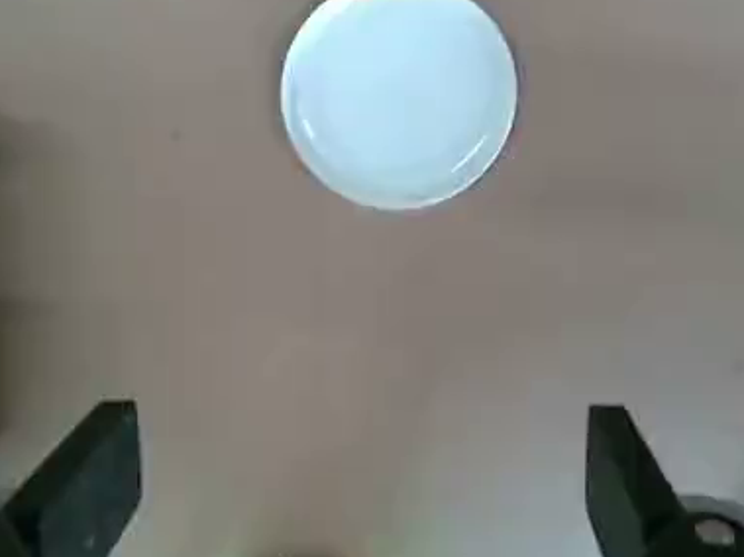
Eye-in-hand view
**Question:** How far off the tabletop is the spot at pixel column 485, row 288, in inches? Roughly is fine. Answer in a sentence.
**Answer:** Its height is 0 inches.

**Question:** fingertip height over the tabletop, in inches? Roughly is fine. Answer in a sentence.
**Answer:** The drop is 19 inches.

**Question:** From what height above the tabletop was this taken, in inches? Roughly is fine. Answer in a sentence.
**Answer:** The camera is at 24 inches.

